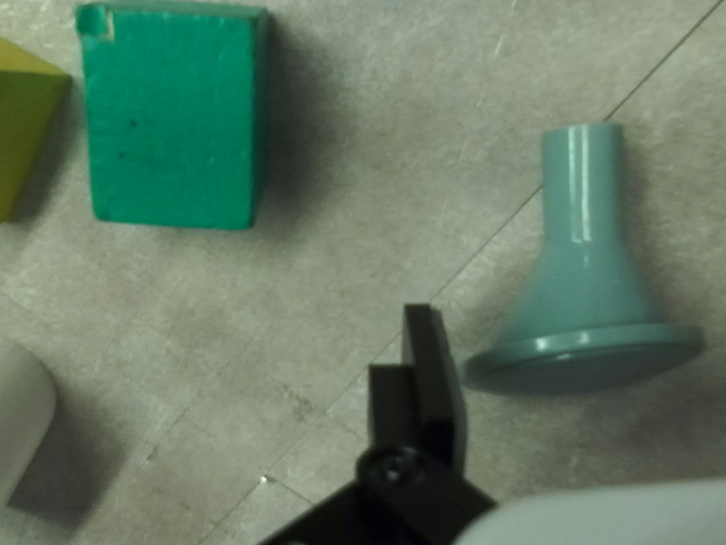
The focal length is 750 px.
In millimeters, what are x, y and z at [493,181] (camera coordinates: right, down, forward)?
(31, -22, 180)

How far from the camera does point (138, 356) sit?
194 millimetres

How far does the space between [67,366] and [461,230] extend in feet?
0.356

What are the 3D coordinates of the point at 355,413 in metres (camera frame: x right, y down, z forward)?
(-0.002, 0.039, 0.202)

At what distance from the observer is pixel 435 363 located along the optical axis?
0.124 m

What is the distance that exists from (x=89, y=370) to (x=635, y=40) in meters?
0.156

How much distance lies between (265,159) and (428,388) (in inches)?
3.01

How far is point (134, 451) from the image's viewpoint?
8.02 inches

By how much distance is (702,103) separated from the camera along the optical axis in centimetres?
17.5

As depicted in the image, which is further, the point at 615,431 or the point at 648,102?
the point at 615,431

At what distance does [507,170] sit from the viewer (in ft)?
0.587

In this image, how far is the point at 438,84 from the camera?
172 mm

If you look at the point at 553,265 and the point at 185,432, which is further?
the point at 185,432

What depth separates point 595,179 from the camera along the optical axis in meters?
0.161

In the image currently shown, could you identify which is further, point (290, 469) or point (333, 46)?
point (290, 469)

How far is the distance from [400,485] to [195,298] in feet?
0.332

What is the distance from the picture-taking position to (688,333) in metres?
0.155

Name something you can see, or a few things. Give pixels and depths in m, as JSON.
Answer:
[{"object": "green block", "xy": [176, 120], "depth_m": 0.141}]
